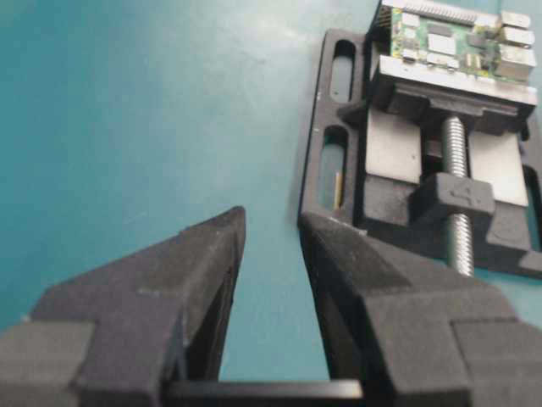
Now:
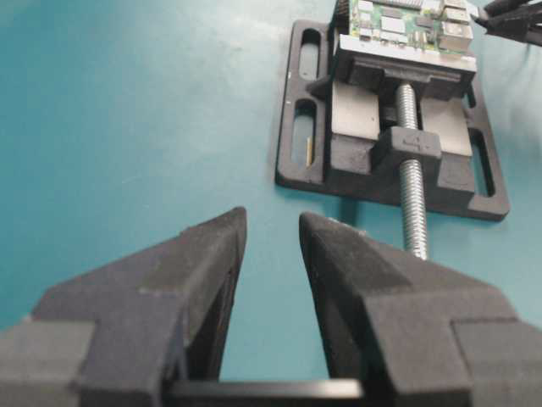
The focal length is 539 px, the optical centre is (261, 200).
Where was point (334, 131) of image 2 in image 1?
[368, 170]
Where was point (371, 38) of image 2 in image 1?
[416, 61]
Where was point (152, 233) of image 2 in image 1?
hidden
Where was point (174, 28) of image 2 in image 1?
[191, 35]
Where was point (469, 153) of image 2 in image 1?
[524, 201]
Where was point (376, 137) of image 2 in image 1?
[417, 180]
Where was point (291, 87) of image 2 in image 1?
[320, 111]
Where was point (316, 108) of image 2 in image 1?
[348, 138]
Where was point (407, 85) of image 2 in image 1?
[456, 118]
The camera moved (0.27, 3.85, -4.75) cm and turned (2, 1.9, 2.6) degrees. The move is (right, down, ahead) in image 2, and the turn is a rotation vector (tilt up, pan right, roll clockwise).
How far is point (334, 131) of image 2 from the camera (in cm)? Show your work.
Same point in image 1: (368, 170)
Lens distortion: small
Corrected for the turn = (368, 170) rotated by (-2, -1.9, -2.6) degrees = (348, 185)
Disparity in y = 185 - 131 = 54 px
Pixels from centre = 185 - 200 = -15 px
Depth = (focal length * move down - pixels from centre * move ahead) / disparity = (539 * 3.85 - (-15) * (-4.75)) / 54 = (2075.15 - 71.25) / 54 = 2003.9 / 54 = 37.1 cm
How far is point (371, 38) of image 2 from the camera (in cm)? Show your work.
Same point in image 1: (416, 61)
Lens distortion: small
Corrected for the turn = (416, 61) rotated by (-2, -1.9, -2.6) degrees = (390, 76)
Disparity in y = 76 - 38 = 38 px
Pixels from centre = 76 - 200 = -124 px
Depth = (focal length * move down - pixels from centre * move ahead) / disparity = (539 * 3.85 - (-124) * (-4.75)) / 38 = (2075.15 - 589) / 38 = 1486.15 / 38 = 39.1 cm
